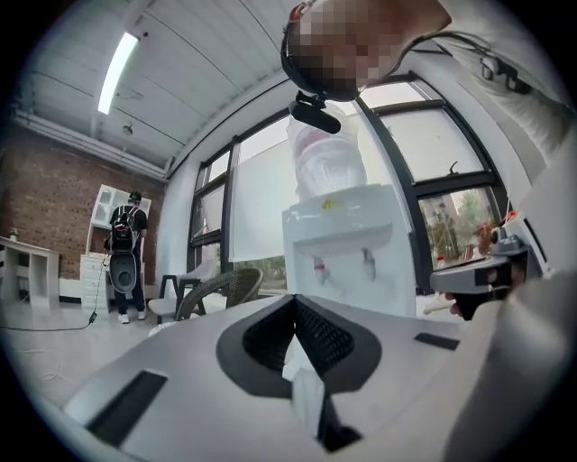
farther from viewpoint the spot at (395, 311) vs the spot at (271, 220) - The spot at (271, 220)
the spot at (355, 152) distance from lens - 0.40 m
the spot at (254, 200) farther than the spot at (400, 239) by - 1.15 m
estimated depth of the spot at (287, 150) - 1.32 m
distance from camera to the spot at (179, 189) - 1.76 m
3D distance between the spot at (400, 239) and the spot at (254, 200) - 1.35 m
